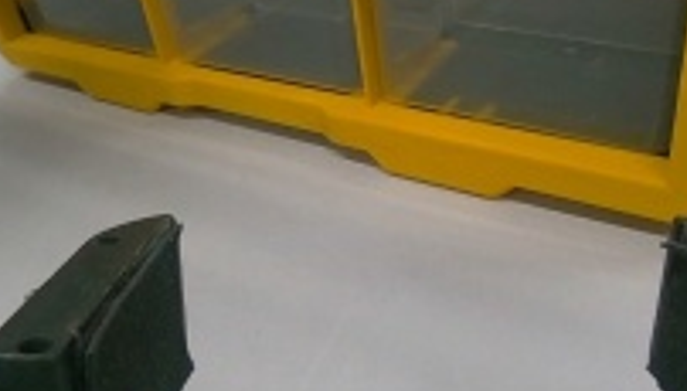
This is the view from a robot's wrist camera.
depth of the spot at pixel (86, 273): 8.3 cm.
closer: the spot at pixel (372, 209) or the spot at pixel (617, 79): The spot at pixel (617, 79).
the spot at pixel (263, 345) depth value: 23.9 cm.
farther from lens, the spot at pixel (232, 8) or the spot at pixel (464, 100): The spot at pixel (232, 8).
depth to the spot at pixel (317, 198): 30.1 cm.
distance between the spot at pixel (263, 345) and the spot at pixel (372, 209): 7.6 cm.
